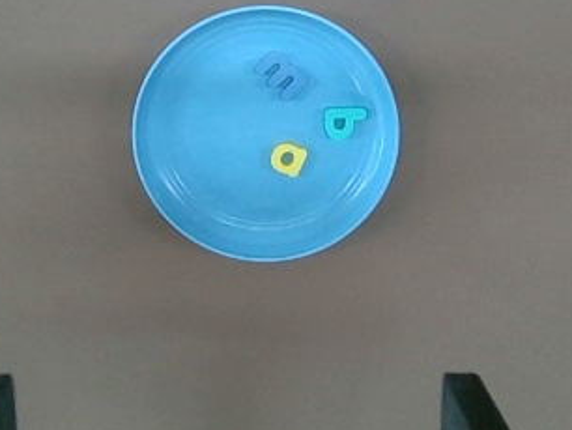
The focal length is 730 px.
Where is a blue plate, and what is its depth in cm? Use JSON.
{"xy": [264, 113], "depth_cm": 55.1}
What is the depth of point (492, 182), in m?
0.576
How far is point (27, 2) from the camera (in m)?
0.532
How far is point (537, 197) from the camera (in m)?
0.581
